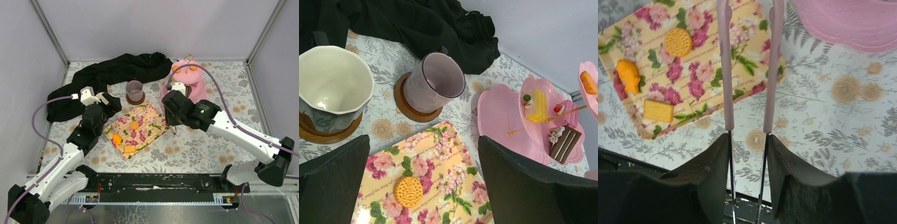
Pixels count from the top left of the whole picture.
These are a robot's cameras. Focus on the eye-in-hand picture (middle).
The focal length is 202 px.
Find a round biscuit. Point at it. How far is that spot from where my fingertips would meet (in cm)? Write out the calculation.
Where the fingertips would meet: pixel (423, 139), depth ≈ 14.9 cm
Round biscuit: pixel (408, 191), depth ≈ 32.0 cm
Ahead = object depth − fingertip depth = 32.0 − 14.9 = 17.1 cm
Right of the fingertips ≈ -2.7 cm
Down from the fingertips ≈ 10.5 cm
Total distance = √(ahead² + right² + down²) = √(17.1² + (-2.7)² + 10.5²) = 20.2 cm
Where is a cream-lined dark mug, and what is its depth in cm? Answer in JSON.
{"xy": [332, 86], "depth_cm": 29.1}
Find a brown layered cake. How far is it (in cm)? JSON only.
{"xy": [564, 142], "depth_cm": 38.5}
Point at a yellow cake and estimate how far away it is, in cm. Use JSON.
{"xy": [536, 105], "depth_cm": 39.8}
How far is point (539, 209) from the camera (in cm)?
7.0
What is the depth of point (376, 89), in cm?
37.4
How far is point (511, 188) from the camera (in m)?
0.092
